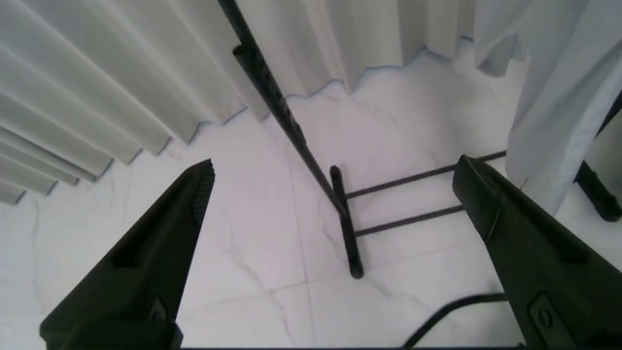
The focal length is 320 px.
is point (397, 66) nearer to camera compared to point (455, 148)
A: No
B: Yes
A
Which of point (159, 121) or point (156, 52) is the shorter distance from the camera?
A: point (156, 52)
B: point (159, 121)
A
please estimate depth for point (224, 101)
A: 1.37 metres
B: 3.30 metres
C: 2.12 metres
A
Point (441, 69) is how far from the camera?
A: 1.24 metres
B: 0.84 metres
A
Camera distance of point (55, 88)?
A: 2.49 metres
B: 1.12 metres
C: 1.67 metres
B
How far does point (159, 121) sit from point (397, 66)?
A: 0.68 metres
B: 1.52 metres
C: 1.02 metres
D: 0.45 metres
C
